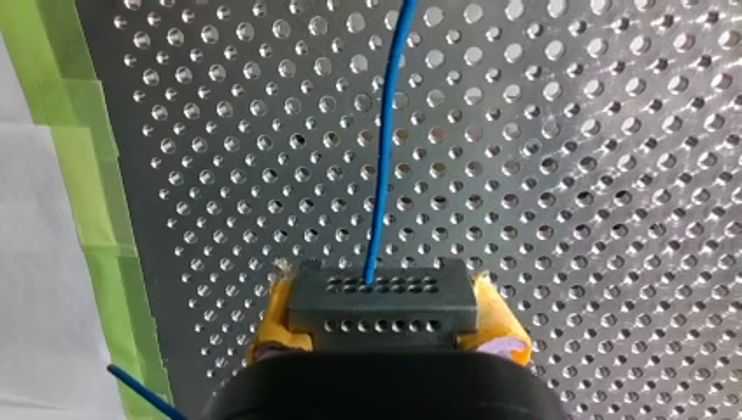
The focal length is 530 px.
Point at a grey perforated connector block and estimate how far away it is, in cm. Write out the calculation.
Location: (408, 312)
Edges: (289, 304), (475, 304)
Size in pixels = 475 - 289 = 186 px
Physical size ≈ 4.1 cm
Distance from the camera = focal length · physical size / size in pixels = 530 · 4.1 / 186 = 11.7 cm
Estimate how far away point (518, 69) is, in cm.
27.2
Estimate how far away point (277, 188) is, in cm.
31.9
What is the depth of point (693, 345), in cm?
32.6
